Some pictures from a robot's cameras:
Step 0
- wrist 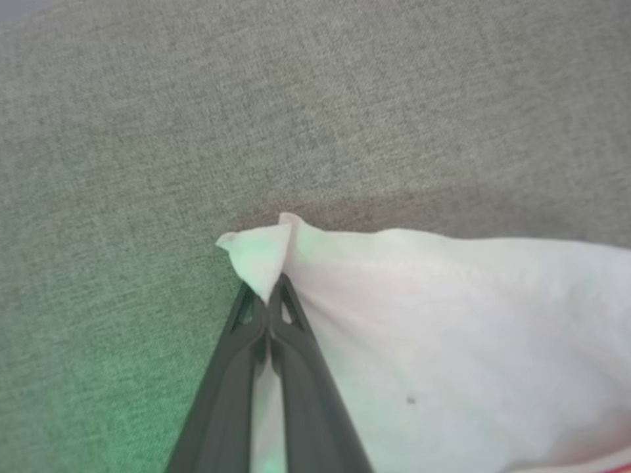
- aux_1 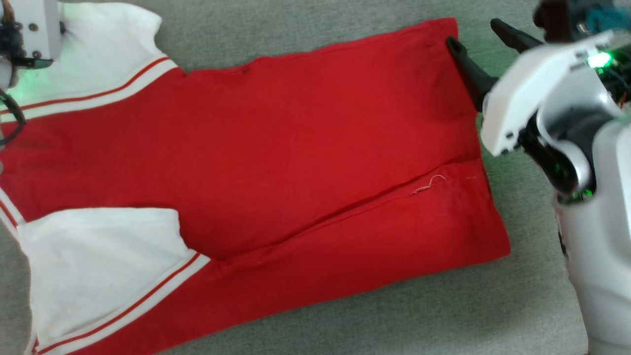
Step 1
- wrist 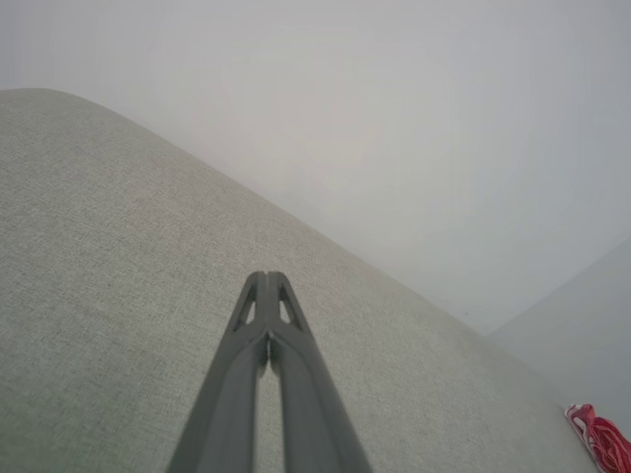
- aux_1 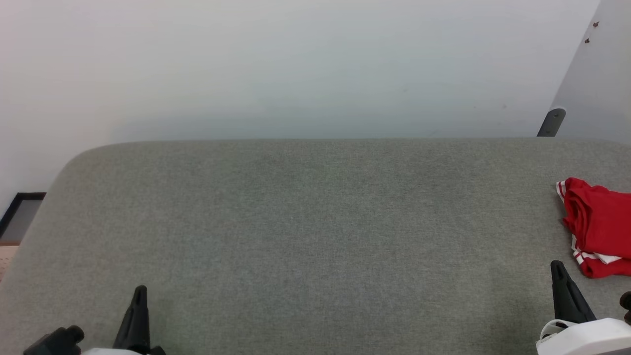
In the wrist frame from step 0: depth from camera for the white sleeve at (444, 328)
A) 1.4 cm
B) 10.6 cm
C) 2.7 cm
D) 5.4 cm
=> B) 10.6 cm
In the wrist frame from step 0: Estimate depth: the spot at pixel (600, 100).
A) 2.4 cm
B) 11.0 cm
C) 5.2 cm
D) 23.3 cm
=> B) 11.0 cm
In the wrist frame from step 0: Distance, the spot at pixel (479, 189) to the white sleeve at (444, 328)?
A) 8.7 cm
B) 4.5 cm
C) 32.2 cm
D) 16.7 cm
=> B) 4.5 cm
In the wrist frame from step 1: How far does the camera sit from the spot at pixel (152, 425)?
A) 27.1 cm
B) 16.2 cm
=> B) 16.2 cm
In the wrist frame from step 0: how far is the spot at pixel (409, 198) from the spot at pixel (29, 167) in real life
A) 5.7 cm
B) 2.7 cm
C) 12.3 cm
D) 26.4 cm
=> C) 12.3 cm
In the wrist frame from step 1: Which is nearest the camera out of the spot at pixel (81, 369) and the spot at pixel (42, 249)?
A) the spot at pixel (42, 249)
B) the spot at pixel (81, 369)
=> B) the spot at pixel (81, 369)
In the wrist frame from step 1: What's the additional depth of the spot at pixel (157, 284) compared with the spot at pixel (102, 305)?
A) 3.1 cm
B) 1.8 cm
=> A) 3.1 cm
